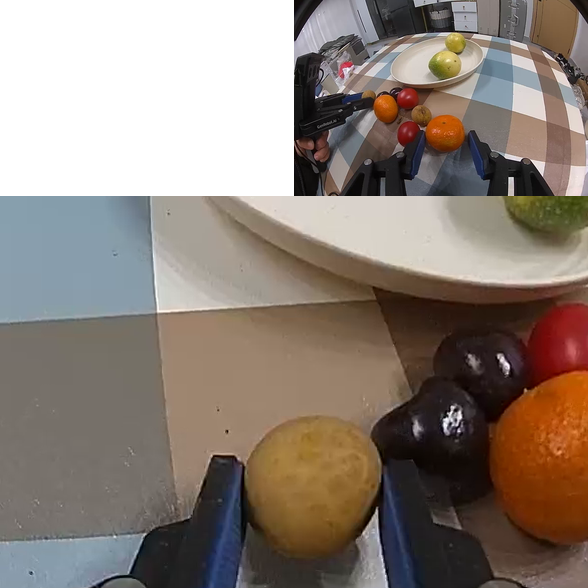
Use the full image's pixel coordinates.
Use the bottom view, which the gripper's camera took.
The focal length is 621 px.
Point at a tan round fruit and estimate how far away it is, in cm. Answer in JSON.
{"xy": [312, 486], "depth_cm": 11.7}
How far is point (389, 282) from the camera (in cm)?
21.4
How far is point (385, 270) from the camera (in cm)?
20.6
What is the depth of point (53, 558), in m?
0.156
